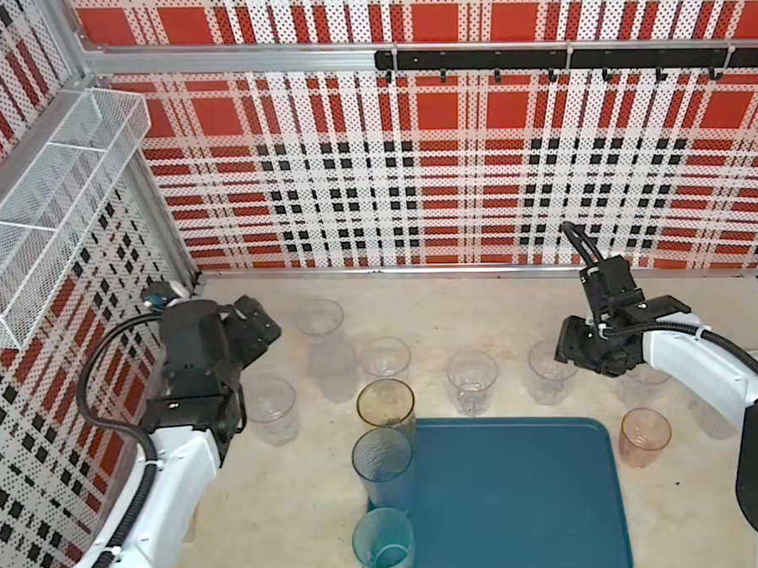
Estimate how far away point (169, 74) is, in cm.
94.8
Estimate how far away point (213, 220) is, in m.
1.18
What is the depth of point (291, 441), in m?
0.99
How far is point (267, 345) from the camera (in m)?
0.78
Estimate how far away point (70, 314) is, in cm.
90.7
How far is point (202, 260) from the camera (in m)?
1.25
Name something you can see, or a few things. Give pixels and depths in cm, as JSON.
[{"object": "blue frosted plastic cup", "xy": [383, 456], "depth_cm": 89.3}, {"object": "green textured plastic cup", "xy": [384, 542], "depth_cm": 87.1}, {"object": "teal plastic tray", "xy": [546, 506], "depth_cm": 91.6}, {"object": "clear cup", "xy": [319, 318], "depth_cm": 112.0}, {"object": "frosted clear plastic cup", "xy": [332, 360], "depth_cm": 99.0}, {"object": "black hook rail", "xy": [495, 61], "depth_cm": 89.7}]
